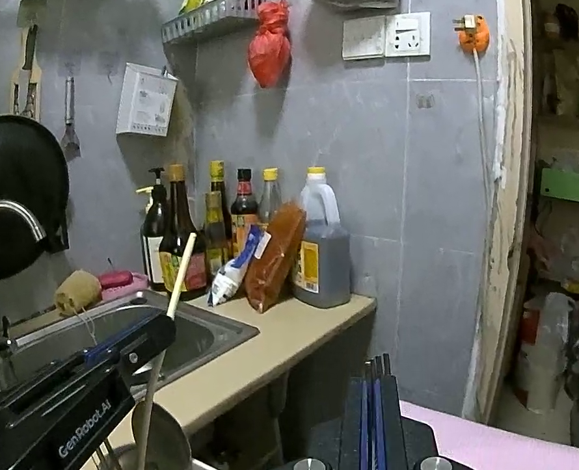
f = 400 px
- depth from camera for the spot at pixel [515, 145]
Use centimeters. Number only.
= 56.8
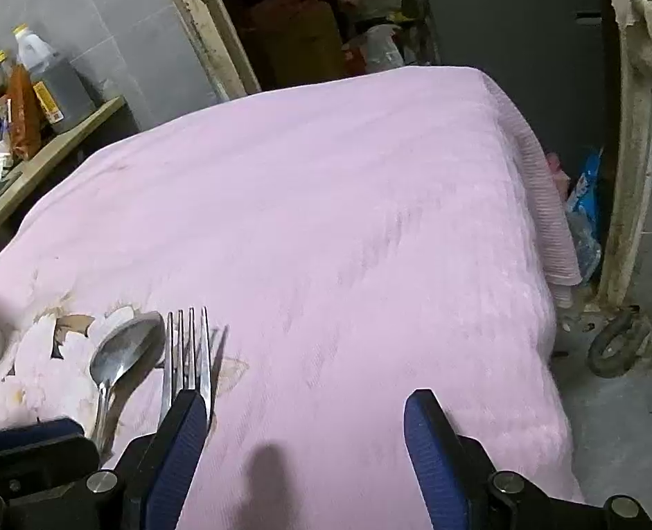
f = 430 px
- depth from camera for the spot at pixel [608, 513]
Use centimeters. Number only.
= 6.0
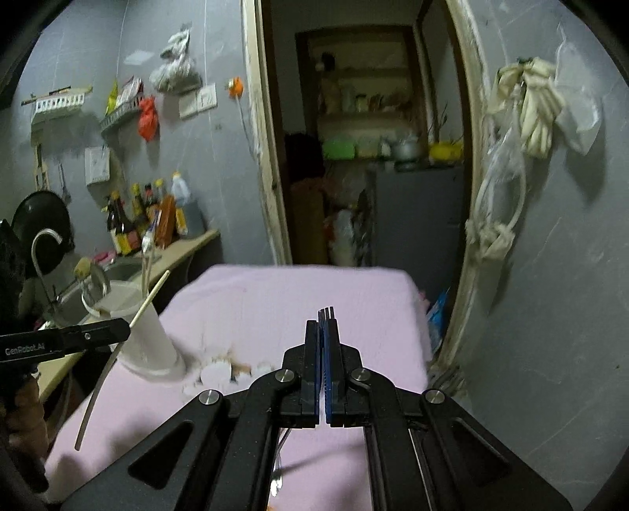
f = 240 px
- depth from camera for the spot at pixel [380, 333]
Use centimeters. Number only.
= 33.6
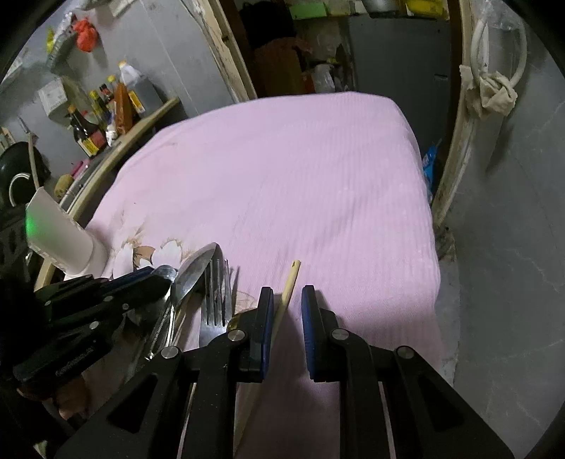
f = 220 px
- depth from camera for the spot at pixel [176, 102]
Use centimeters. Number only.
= 57.4
